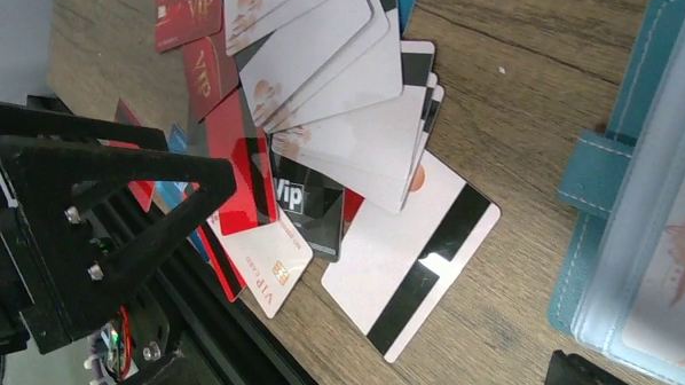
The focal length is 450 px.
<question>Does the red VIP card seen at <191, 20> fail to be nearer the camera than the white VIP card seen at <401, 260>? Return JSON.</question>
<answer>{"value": "yes"}</answer>
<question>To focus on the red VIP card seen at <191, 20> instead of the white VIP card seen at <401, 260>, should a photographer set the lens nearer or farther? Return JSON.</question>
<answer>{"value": "farther"}</answer>
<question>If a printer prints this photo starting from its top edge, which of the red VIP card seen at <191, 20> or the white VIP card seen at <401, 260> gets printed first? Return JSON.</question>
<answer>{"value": "the red VIP card"}</answer>
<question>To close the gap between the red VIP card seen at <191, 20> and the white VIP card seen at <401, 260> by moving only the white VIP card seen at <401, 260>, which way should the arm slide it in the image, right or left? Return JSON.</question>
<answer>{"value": "left"}</answer>
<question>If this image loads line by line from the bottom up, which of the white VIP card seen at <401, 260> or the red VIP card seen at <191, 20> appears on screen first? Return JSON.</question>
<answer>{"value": "the white VIP card"}</answer>
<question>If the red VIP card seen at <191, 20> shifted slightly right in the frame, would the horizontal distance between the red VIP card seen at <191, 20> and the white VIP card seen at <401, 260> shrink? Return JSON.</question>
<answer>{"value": "yes"}</answer>
